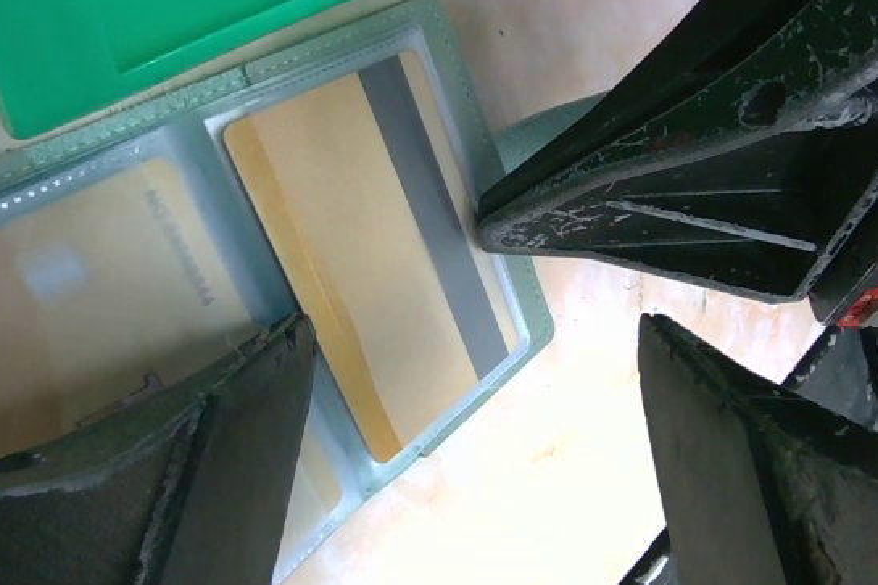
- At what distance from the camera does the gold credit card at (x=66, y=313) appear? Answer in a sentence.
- I'd say 12.9 centimeters.
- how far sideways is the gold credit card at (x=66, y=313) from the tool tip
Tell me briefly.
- Something like 7.6 centimeters left.
